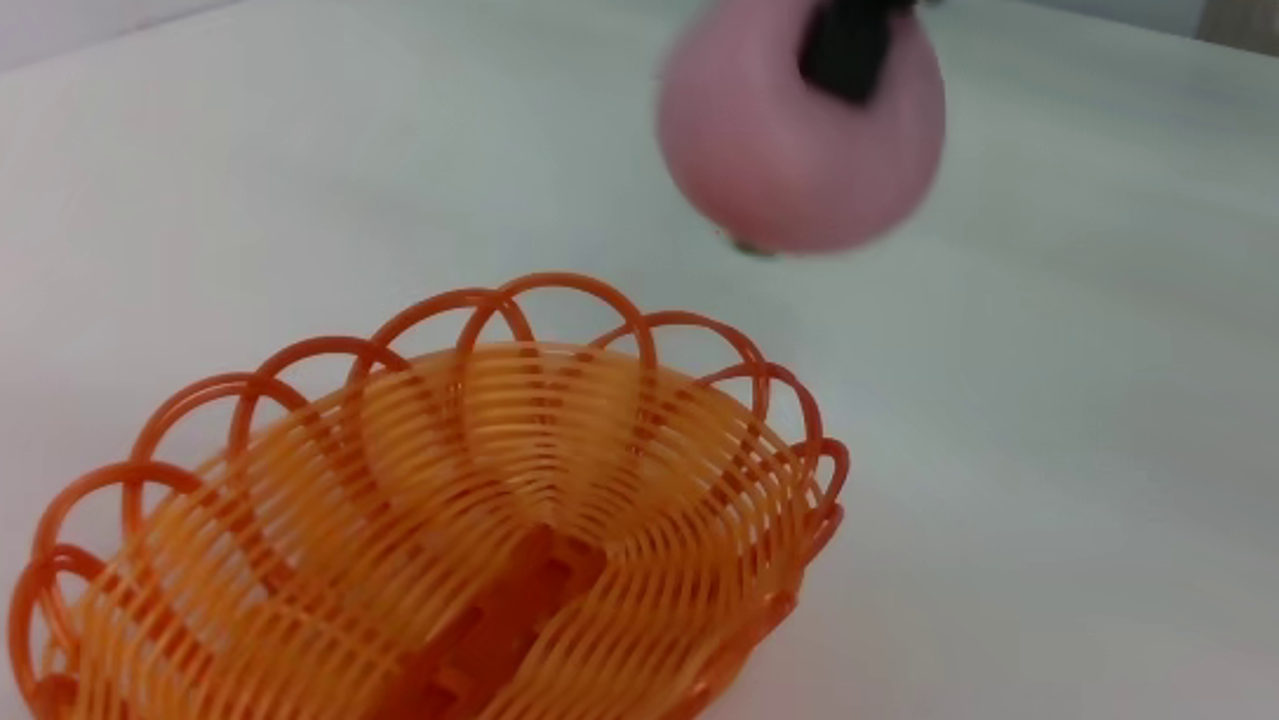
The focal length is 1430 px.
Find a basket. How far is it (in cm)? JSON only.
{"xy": [436, 556], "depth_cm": 28.0}
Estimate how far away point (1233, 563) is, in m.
0.335
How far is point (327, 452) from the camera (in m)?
0.277
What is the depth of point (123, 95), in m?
0.505
